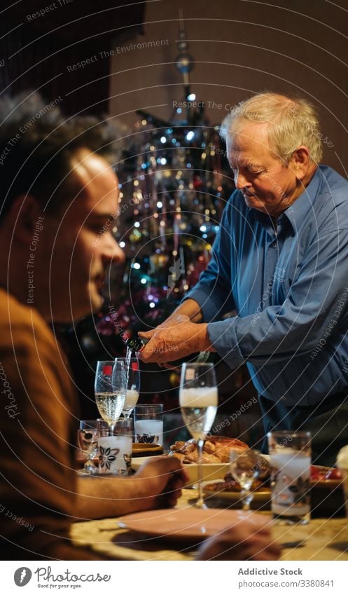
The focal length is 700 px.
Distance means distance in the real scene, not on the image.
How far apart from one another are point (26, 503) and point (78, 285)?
249 centimetres

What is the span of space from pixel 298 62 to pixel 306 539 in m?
2.82

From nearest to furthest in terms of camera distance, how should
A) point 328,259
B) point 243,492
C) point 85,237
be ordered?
point 243,492 → point 85,237 → point 328,259

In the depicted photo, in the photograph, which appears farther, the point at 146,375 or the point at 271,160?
the point at 146,375

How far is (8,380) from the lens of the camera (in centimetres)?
114

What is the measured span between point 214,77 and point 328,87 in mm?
1123

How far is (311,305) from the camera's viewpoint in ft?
6.59

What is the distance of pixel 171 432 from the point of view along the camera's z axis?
4.84m

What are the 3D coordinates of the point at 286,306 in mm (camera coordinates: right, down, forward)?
(327, 26, 2021)

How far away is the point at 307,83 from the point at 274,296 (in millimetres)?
1742

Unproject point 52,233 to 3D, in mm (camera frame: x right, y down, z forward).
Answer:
(-223, -119, 1284)

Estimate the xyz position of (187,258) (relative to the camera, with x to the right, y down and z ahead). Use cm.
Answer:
(9, -26, 468)

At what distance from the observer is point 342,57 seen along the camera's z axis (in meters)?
3.18

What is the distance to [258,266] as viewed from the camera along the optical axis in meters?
2.37

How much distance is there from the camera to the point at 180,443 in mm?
1706

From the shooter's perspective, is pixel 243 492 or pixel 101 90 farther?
pixel 101 90

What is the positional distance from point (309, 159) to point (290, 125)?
0.14 meters

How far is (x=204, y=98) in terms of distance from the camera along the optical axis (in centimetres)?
461

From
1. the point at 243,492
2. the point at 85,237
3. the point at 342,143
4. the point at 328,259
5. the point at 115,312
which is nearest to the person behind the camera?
the point at 243,492

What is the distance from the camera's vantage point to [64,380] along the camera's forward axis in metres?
1.14

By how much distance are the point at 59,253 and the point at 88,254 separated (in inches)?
14.3

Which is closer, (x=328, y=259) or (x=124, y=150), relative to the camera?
(x=328, y=259)

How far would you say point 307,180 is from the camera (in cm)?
228
